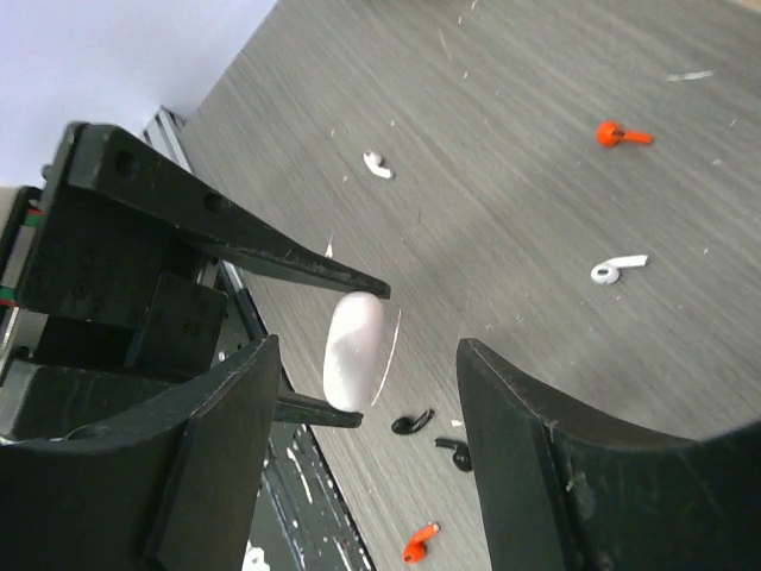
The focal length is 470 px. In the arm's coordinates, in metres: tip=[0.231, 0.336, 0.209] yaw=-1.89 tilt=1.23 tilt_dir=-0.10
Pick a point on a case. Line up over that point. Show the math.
Case: at (354, 347)
Spot straight below the gripper: (526, 391)
Error right in the image: about -0.018 m
Error up in the image: about 0.004 m
Image right, in the arm's axes = (cos(yaw), sin(yaw)) = (cos(-1.89), sin(-1.89)) = (-0.314, -0.949)
Image up, in the arm's axes = (-sin(yaw), cos(yaw)) = (0.949, -0.314)
Move = error right * image right + error up * image up = -0.018 * (-0.314, -0.949) + 0.004 * (0.949, -0.314) = (0.009, 0.016) m
New position = tip + move = (0.231, 0.336) + (0.009, 0.016) = (0.240, 0.352) m
Length of the move = sqrt(0.009^2 + 0.016^2) = 0.018 m
Lined up before the move (within 0.02 m)? 0.018 < 0.02, so yes
